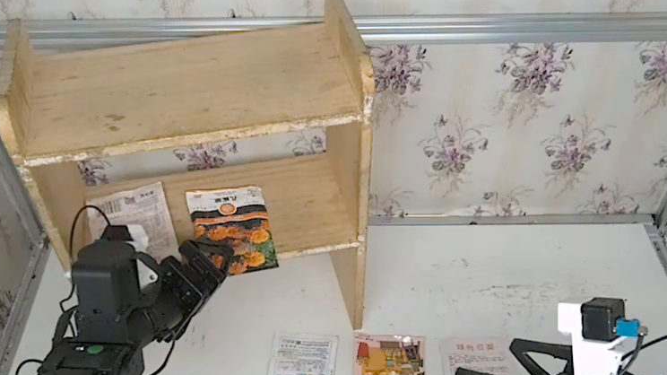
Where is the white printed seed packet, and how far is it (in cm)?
(303, 366), 102.7 cm
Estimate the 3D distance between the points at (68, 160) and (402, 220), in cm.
70.5
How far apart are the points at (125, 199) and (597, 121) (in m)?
0.793
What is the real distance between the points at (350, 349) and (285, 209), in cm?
25.2
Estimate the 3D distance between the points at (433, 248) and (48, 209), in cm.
68.3
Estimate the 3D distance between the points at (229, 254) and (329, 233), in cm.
16.8
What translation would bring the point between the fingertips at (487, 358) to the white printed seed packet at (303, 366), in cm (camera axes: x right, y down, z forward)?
-19.9, 5.7, 38.1
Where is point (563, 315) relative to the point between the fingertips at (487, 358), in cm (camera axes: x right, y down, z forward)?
4.5, -4.7, -8.7
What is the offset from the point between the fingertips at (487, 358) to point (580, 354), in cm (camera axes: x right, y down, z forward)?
5.7, -1.4, -9.4
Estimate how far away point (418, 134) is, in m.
1.145
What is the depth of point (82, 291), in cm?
63.9
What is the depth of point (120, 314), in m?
0.660
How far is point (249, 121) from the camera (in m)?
0.736
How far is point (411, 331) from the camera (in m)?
1.084
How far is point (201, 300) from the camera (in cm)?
74.7
